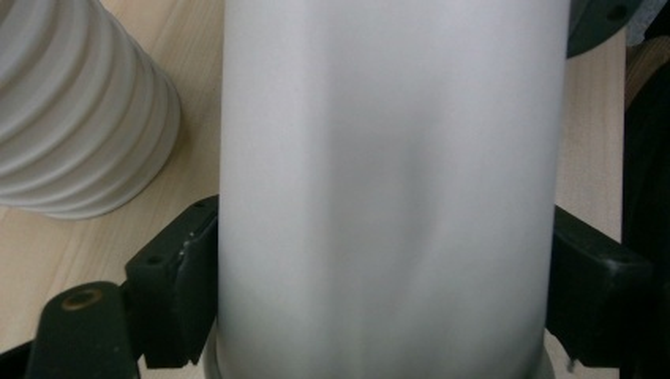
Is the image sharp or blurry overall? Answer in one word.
Blurry
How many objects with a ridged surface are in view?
There is one object with a ridged surface.
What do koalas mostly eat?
Koalas mostly eat eucalyptus leaves.
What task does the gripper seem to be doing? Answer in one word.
Grasping
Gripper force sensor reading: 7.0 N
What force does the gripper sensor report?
7.0 N
What is the direct line distance between the surface at x=165, y=280 and the surface at x=569, y=333?
about 78 millimeters
